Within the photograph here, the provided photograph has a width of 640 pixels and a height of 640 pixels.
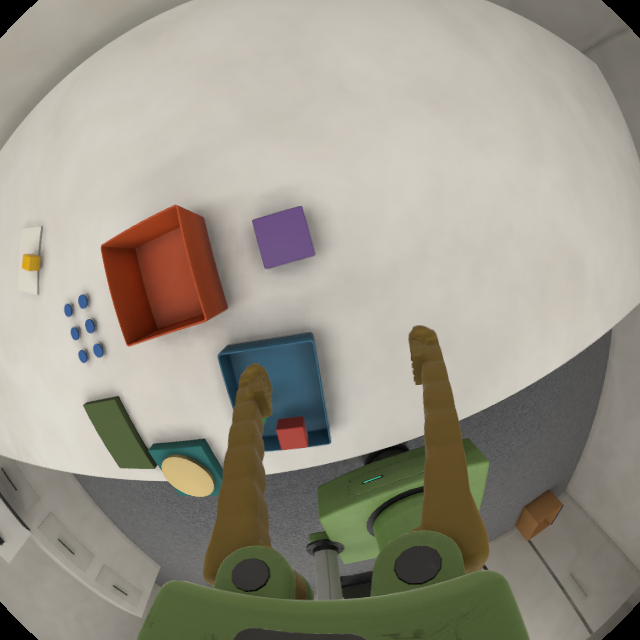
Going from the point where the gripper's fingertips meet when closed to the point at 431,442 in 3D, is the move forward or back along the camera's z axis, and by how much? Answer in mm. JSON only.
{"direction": "back", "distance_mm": 103}

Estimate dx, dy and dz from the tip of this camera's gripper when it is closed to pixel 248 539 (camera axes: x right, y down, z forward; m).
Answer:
(-0.030, 0.028, -0.124)

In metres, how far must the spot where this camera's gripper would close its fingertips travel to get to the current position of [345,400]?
0.27

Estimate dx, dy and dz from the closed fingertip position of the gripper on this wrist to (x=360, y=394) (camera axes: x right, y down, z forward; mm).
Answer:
(55, 96, 241)

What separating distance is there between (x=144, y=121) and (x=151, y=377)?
479mm

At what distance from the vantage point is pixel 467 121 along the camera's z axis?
0.32 m

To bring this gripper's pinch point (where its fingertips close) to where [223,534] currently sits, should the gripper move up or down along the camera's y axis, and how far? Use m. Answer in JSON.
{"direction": "down", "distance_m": 0.029}

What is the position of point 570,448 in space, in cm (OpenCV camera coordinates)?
(270.9, 138.9, 156.6)

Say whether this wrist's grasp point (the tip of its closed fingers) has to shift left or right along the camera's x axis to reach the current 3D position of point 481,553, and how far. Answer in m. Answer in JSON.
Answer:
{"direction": "right", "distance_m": 0.020}

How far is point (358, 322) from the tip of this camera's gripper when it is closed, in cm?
22.2

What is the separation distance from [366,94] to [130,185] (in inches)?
17.02

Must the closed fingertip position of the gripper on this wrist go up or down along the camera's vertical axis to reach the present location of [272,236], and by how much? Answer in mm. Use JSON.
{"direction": "up", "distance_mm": 138}

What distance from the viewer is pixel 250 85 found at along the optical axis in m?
0.29

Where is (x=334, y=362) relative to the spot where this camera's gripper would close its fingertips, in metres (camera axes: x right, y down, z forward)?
(0.010, 0.038, 0.227)

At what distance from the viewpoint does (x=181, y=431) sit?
16.29 inches

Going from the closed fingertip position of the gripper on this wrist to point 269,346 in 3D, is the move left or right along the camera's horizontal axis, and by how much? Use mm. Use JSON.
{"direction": "left", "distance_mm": 80}

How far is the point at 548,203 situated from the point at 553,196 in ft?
0.11

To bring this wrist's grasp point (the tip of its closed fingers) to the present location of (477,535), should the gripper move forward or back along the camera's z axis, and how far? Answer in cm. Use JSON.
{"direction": "back", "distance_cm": 13.8}

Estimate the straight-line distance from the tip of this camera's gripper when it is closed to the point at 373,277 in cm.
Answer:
23.3

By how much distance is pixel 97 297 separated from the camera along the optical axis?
1.158 ft
